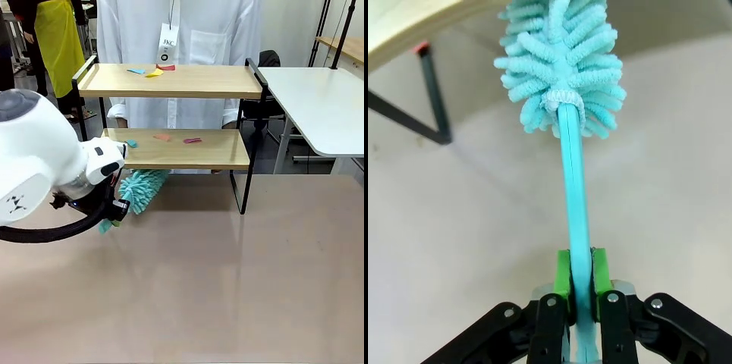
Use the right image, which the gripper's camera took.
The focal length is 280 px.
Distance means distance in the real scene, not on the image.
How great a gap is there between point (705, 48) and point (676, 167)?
152 mm

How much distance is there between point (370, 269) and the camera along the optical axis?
253 millimetres

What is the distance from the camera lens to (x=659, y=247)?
0.805ft

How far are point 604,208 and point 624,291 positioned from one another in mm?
147

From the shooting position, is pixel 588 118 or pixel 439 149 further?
pixel 439 149

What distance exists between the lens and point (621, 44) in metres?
0.261

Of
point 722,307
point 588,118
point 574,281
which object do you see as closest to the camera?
point 574,281

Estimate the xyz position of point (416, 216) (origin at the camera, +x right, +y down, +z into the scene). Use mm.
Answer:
(-136, 34, 255)

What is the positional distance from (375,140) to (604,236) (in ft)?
0.866

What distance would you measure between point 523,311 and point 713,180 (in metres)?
0.238

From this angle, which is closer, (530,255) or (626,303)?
(626,303)

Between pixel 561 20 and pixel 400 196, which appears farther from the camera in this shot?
pixel 400 196

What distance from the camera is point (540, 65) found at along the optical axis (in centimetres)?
12.8

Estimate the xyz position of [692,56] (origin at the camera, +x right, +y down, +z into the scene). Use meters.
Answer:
(0.157, -0.142, 0.257)

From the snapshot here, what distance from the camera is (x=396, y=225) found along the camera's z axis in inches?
10.04

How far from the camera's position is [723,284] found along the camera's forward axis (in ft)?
0.786

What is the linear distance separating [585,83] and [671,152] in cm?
15.6

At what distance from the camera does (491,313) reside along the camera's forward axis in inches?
3.78

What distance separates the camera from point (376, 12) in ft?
0.325

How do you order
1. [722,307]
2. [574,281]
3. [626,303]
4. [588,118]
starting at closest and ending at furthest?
[626,303] → [574,281] → [588,118] → [722,307]

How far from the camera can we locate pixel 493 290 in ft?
0.813

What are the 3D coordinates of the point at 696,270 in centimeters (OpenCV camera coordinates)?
(14.8, 9.0, 24.2)

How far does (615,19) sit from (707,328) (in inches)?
11.82
